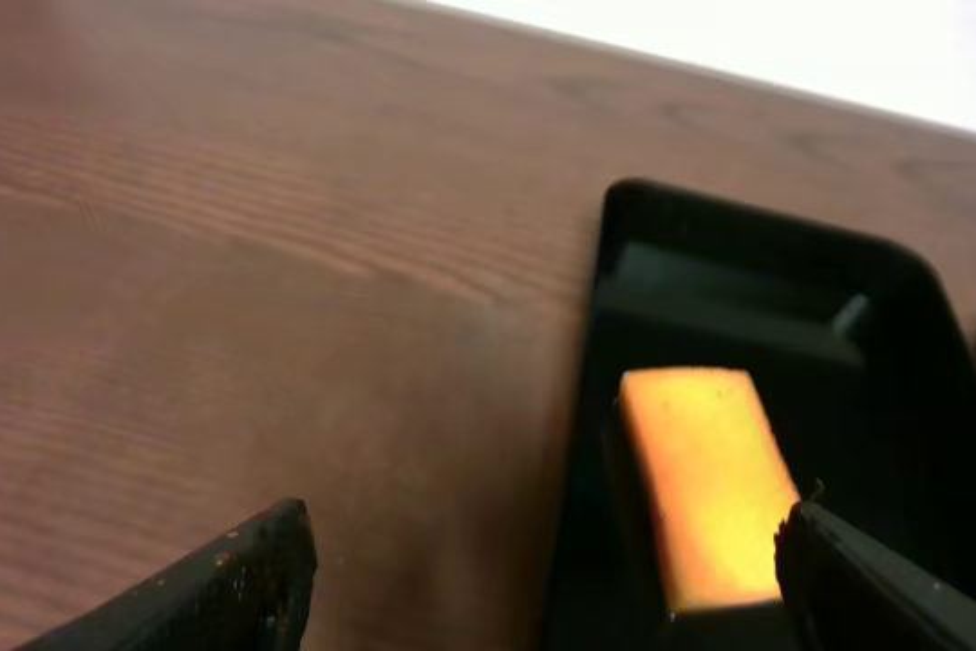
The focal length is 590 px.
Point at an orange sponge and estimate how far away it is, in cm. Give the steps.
Pixel: (720, 489)
Opposite edges: (689, 367), (745, 602)
Span in the image = sqrt((745 - 689)^2 + (602 - 367)^2) = 242 px
Real span: about 9.5 cm
Distance from the camera = focal length * real span / span in the image = 590 * 9.5 / 242 = 23.2 cm
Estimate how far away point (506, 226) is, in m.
0.343
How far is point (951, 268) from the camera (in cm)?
39.4
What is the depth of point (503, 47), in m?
0.491
